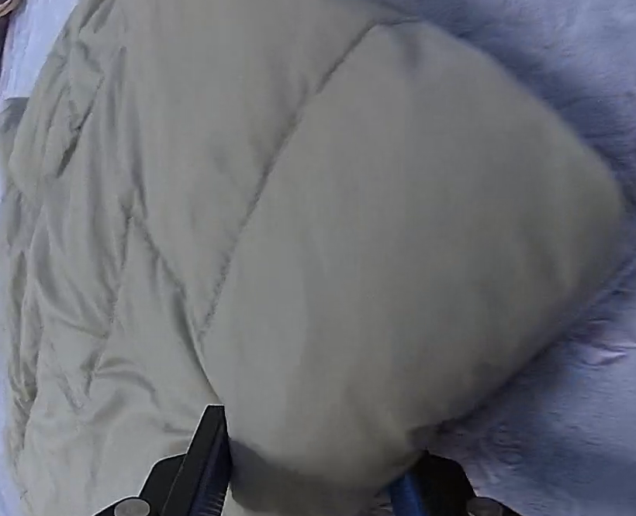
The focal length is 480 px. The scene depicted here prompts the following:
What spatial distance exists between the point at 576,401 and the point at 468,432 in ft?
0.105

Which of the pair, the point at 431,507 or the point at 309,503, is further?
the point at 309,503

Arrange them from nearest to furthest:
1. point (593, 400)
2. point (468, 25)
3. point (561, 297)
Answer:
point (561, 297), point (593, 400), point (468, 25)

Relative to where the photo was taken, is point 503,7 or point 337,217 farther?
point 503,7

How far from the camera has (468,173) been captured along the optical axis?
80mm

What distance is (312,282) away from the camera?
0.100 meters

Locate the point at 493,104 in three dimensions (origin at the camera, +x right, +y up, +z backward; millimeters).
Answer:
(31, 28, -78)

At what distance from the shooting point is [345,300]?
0.094 meters

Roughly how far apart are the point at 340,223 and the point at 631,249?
7.0 centimetres

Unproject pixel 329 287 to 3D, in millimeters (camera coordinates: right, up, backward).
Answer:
(2, -6, -97)

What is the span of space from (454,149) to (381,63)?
2.4 cm

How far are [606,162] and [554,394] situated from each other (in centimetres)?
6.0

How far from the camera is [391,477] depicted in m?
0.098

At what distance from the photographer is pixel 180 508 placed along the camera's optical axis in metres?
0.079

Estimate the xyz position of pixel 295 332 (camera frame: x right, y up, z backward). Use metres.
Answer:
(-0.005, -0.016, -0.102)

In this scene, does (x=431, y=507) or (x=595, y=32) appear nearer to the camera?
(x=431, y=507)

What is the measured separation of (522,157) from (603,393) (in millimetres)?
65

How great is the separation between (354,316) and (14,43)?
69.7 centimetres

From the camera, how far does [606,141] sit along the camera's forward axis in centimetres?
10.1

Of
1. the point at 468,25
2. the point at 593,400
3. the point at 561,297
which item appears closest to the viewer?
the point at 561,297

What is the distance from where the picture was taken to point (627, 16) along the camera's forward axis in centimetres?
9.3

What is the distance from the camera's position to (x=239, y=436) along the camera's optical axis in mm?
113

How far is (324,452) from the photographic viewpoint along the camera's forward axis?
3.88 inches
